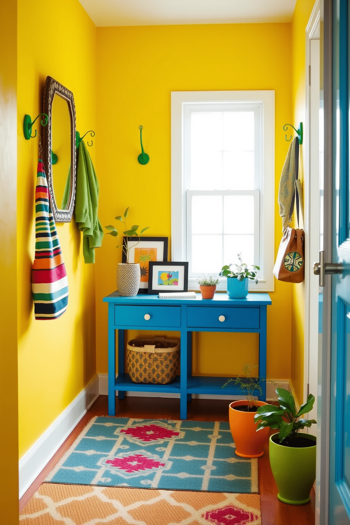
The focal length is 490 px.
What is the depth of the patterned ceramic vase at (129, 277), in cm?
320.1
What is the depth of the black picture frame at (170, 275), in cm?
338.9
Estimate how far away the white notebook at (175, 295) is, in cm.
315.0
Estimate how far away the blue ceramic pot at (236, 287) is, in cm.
313.7
